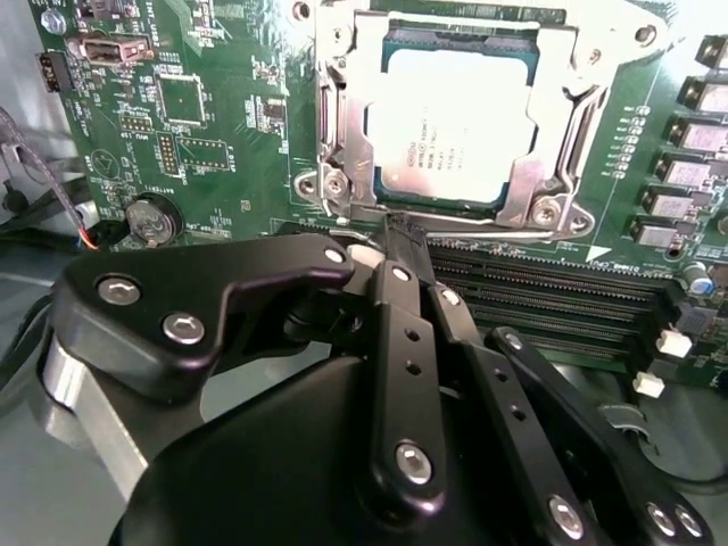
in the picture how much farther away the coin battery at column 150, row 220 is than the cpu cover at column 536, row 193
[A] 0.018 m
[B] 0.039 m
[B] 0.039 m
Compute the norm of the vector from the point at column 642, row 56 to the coin battery at column 150, row 220.
[A] 0.175 m
[B] 0.064 m
[C] 0.106 m
[A] 0.175 m
Is the point at column 199, row 288 further away from the camera than the point at column 340, row 166?
[A] Yes
[B] No
[B] No
Estimate how far from the lens the point at column 501, row 167 is.
[A] 0.294 m
[B] 1.367 m
[C] 0.635 m
[D] 0.137 m
[D] 0.137 m
